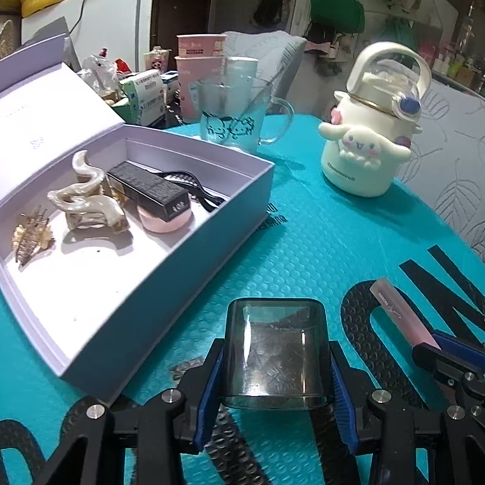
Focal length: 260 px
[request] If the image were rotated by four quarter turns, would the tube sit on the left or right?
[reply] right
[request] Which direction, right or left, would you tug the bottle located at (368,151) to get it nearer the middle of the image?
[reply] left
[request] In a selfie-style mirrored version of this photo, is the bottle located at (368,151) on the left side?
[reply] yes
